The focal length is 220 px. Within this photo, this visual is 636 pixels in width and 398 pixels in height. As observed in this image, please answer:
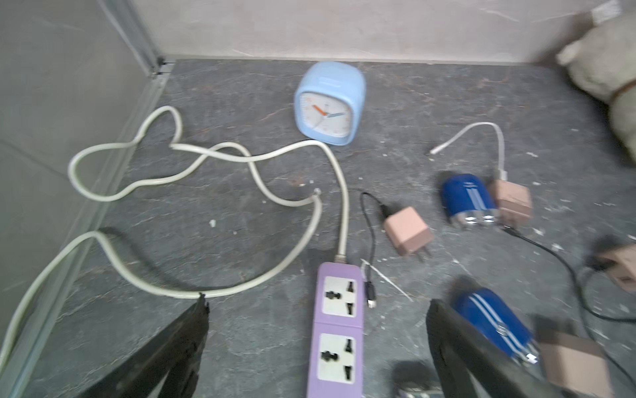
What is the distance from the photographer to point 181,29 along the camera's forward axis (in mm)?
424

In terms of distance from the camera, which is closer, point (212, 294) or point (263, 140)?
point (212, 294)

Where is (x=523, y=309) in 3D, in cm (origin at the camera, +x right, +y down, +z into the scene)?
(23.7, 12.8, 25.4)

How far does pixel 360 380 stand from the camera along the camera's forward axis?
19.9 cm

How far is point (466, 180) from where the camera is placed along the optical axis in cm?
28.9

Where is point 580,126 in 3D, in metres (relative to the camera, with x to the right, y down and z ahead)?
(0.448, -0.100, 0.376)

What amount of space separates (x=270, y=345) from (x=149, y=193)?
25.1cm

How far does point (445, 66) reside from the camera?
1.450ft

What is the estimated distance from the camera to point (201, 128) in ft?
1.201

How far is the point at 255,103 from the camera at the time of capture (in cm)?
39.1

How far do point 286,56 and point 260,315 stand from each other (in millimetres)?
446

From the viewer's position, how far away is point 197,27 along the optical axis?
421 millimetres

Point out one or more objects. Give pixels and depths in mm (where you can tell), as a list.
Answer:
- purple power strip (339,330): 216 mm
- short white cable (501,151)

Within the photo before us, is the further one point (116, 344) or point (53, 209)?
point (53, 209)

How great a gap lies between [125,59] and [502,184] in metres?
0.656

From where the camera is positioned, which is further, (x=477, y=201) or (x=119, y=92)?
(x=119, y=92)

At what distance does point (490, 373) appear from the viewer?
0.061 metres

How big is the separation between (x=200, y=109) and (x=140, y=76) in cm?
18.0
